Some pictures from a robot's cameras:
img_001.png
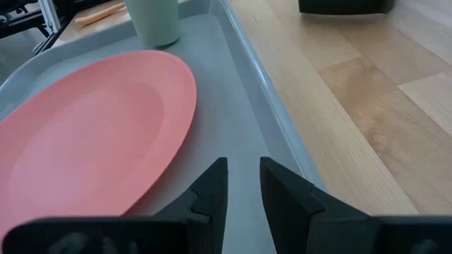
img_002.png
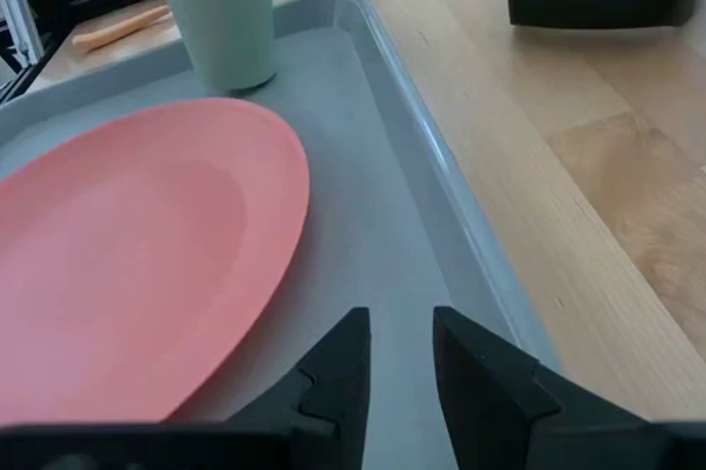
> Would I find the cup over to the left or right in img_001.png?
Left
